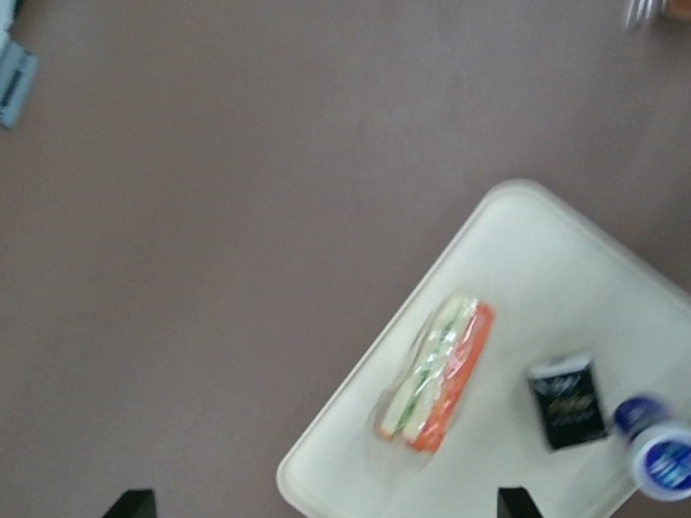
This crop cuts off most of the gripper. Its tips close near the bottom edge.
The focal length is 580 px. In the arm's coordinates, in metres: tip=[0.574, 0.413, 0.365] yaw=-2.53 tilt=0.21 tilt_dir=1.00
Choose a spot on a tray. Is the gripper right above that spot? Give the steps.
Tray: at (564, 287)
Where the gripper would land: (440, 269)
Error right in the image ~ 0.105 m
Error up in the image ~ -0.014 m
Image right, in the arm's axes = (cos(yaw), sin(yaw)) = (cos(-2.53), sin(-2.53)) = (-0.819, -0.574)
Image up, in the arm's axes = (-sin(yaw), cos(yaw)) = (0.574, -0.819)
Move = error right * image right + error up * image up = 0.105 * (-0.819, -0.574) + (-0.014) * (0.574, -0.819) = (-0.094, -0.049) m
New position = tip + move = (0.574, 0.413) + (-0.094, -0.049) = (0.480, 0.364) m
Distance to move = sqrt((-0.094)**2 + (-0.049)**2) = 0.106 m
Lined up (within 0.02 m)? 0.106 >= 0.02, so no
